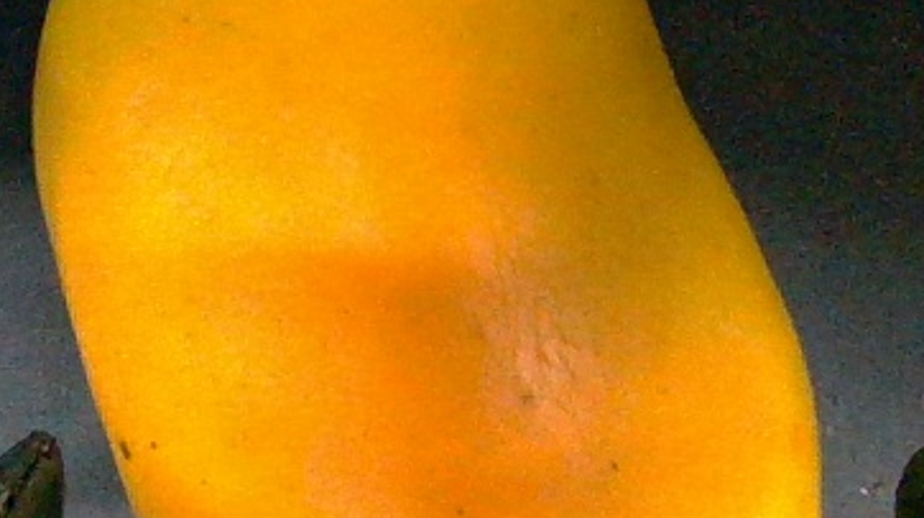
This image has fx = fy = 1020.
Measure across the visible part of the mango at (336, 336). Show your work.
Actual span ≈ 5.7 cm
Edges: (106, 432), (723, 175)
Span in pixels = √((723 − 106)² + (432 − 175)²) = 668 px
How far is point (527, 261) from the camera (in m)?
0.076
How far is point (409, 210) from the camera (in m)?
0.075
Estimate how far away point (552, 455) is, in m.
0.075
